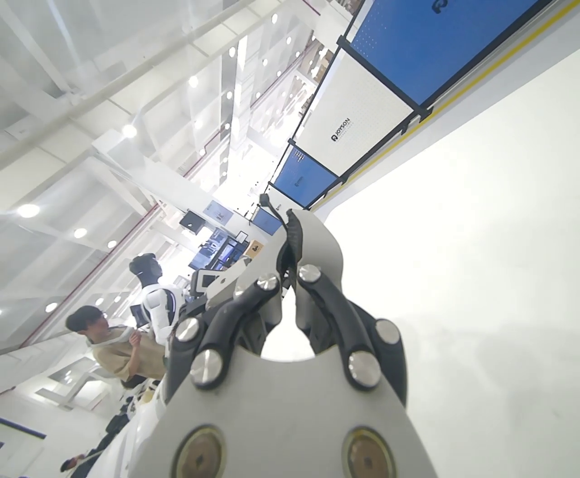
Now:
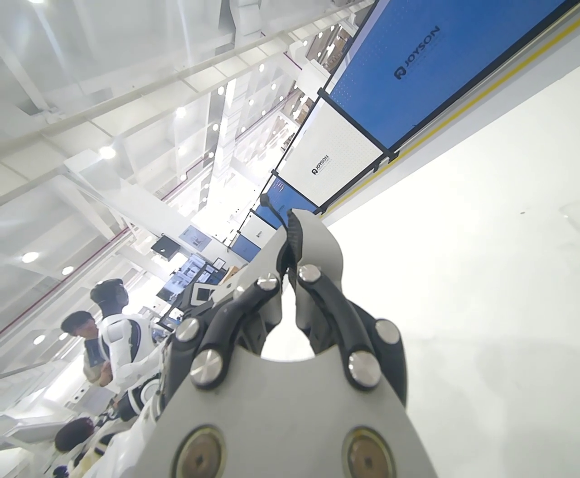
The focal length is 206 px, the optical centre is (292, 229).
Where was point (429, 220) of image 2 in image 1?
[459, 195]
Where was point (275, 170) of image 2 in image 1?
[292, 139]
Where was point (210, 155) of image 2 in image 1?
[226, 126]
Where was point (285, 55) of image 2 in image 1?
[301, 0]
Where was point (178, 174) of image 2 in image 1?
[197, 149]
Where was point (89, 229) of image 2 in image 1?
[124, 206]
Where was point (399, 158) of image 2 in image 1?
[433, 115]
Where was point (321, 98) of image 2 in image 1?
[341, 49]
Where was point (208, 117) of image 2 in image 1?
[221, 85]
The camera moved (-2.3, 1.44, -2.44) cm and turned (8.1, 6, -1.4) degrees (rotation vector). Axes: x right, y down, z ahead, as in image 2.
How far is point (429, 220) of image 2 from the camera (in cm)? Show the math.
Match in image 1: (459, 195)
Lens distortion: small
With the camera's turn undone = (459, 195) rotated by (-8.1, -6, 1.4) degrees = (425, 229)
Parallax in y = 229 - 220 = 9 px, too small to triangulate
Depth by eye ≈ 30.9 cm
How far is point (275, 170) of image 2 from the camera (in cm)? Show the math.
Match in image 1: (292, 139)
Lens distortion: small
With the camera's turn undone = (292, 139) rotated by (-8.1, -6, 1.4) degrees = (273, 171)
Parallax in x = 273 - 275 = -2 px, too small to triangulate
Depth by eye ≈ 304.0 cm
